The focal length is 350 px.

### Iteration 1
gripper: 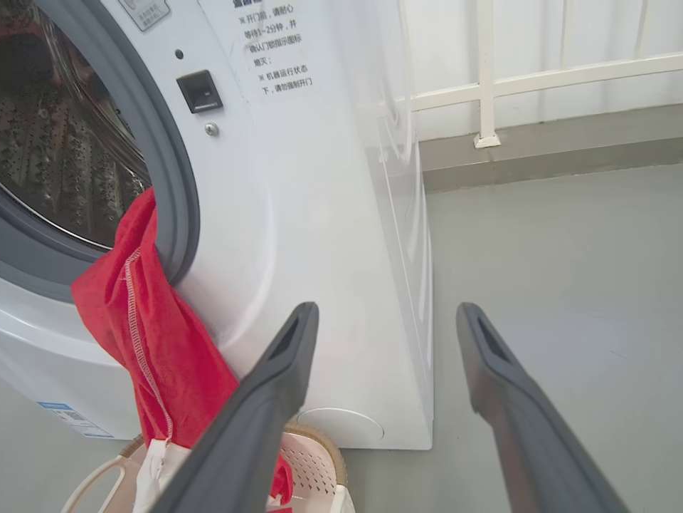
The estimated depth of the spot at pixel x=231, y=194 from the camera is 25.6 centimeters.
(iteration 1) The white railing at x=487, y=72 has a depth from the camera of 80.8 centimeters.

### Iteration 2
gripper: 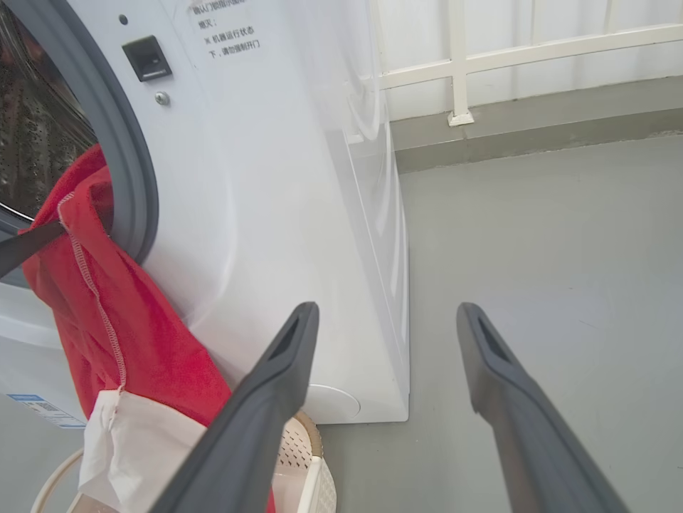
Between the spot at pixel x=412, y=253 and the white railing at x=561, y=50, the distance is 63.9 centimeters.
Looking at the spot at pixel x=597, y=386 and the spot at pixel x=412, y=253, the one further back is the spot at pixel x=412, y=253.
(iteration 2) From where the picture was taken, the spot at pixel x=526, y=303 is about 54.1 centimeters away.

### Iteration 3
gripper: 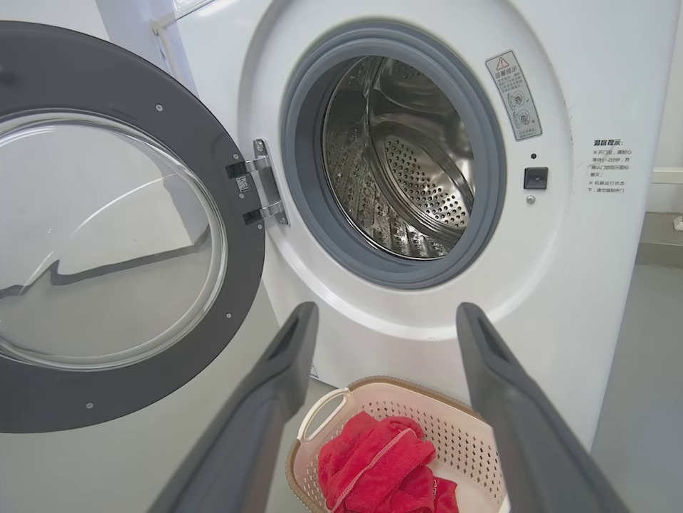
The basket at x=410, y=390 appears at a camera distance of 52.5 centimeters.
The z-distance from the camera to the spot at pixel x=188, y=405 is 78.8 centimeters.
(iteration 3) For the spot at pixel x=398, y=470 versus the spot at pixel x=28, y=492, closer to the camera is the spot at pixel x=398, y=470.
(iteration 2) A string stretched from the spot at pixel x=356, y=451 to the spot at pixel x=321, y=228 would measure 33.1 centimeters.
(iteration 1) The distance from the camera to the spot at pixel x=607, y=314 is 51.5 centimeters.
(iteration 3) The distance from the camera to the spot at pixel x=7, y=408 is 41.7 centimeters.
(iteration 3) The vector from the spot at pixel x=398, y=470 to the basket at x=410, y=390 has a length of 13.2 centimeters.
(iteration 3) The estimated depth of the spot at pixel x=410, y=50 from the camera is 33.8 centimeters.
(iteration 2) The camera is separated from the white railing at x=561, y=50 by 78.9 centimeters.
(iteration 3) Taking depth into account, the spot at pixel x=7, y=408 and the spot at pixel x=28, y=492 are 40.4 centimeters apart.
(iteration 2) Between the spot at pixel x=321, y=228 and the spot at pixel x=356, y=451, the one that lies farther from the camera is the spot at pixel x=356, y=451.
